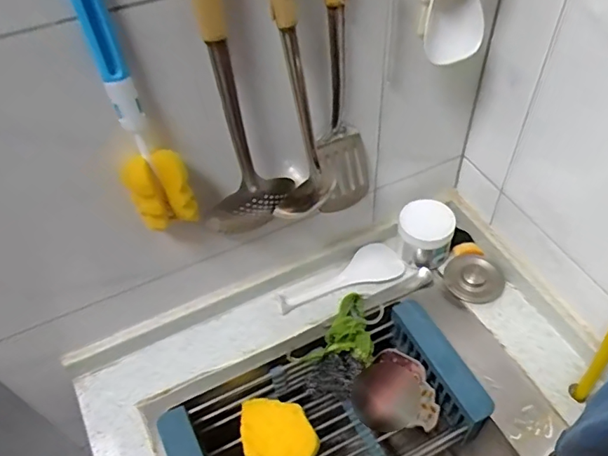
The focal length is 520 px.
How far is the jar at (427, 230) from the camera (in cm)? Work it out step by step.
Opposite edges: (430, 199), (430, 270)
Physical size ~ 10.1 cm
Apparent size = 270 - 199 = 71 px
Distance = focal length * physical size / apparent size = 520 * 10.1 / 71 = 74.0 cm
